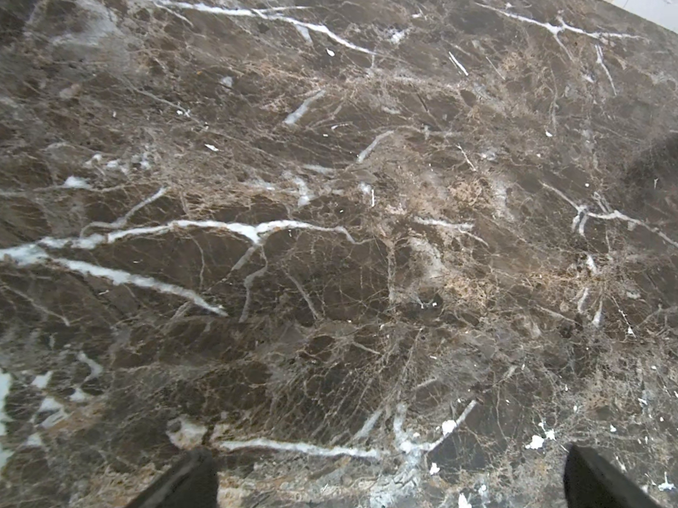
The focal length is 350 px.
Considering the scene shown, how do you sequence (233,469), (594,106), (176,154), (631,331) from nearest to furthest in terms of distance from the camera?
(233,469), (176,154), (631,331), (594,106)

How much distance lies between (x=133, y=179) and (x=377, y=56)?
0.197 metres

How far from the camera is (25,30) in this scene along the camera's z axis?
234 millimetres

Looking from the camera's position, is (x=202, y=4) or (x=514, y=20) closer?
(x=202, y=4)

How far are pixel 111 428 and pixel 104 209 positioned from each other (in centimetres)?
10.3

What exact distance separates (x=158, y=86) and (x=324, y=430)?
215 mm

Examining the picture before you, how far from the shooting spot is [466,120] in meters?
0.288

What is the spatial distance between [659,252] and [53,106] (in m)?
0.462

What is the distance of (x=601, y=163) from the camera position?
1.021ft

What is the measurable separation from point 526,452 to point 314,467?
13.1cm

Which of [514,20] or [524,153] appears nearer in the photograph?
[524,153]

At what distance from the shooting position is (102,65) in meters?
0.236

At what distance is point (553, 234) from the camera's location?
266 mm

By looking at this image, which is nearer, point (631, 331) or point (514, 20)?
point (631, 331)

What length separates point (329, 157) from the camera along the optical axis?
247mm

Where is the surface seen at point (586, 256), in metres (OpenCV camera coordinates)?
(0.207, 0.001, 0.266)

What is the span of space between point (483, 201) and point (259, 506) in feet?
0.761

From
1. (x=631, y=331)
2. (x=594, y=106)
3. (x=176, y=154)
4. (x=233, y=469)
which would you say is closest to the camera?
(x=233, y=469)

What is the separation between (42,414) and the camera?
0.169m

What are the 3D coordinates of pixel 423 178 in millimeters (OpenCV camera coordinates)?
(64, -52, 258)

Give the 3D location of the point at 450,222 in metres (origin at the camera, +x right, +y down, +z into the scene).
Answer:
(0.082, -0.021, 0.249)

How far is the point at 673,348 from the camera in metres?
0.251

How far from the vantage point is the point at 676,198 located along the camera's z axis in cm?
31.9
